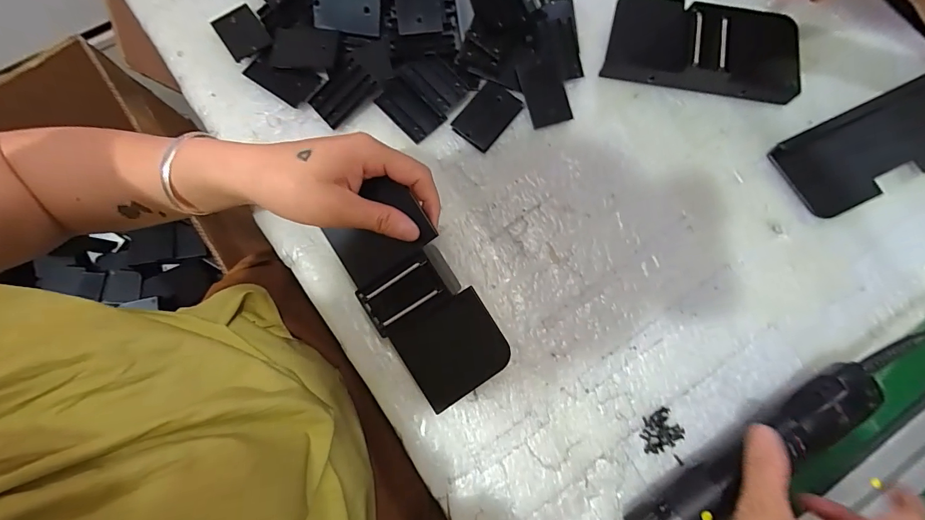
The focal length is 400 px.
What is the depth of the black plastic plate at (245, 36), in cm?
34.5
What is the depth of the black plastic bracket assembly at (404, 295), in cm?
28.2
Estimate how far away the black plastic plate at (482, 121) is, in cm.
33.8
